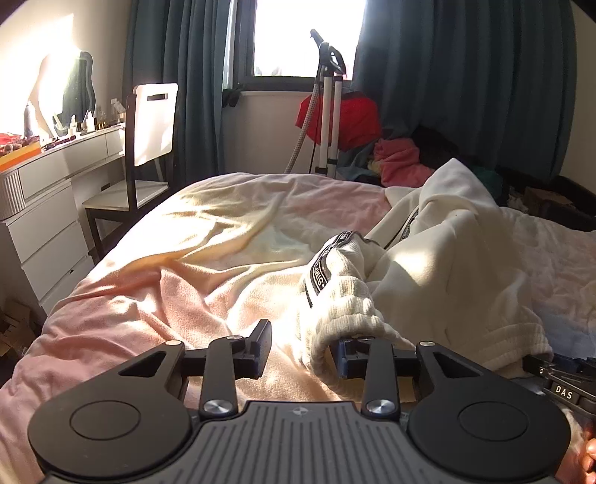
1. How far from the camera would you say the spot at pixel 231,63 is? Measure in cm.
About 142.1 centimetres.
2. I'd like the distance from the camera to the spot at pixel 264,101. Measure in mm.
Maybe 1503 millimetres.
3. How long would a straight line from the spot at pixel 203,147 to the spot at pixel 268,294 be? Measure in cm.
Straight line: 156.6 centimetres.
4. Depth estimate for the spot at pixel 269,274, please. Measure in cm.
About 34.7 centimetres.
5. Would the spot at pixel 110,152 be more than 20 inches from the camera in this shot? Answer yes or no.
yes
